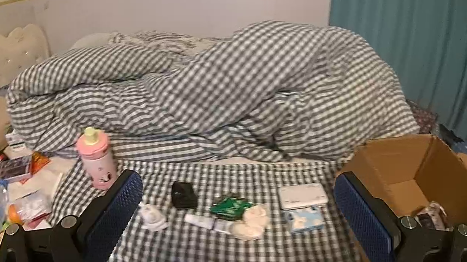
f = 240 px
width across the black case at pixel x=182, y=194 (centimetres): 5.7
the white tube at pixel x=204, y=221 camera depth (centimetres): 43.1
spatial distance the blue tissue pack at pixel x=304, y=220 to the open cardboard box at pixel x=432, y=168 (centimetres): 35.8
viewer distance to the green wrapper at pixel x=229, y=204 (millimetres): 446
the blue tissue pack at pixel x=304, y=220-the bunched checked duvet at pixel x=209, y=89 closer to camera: blue tissue pack
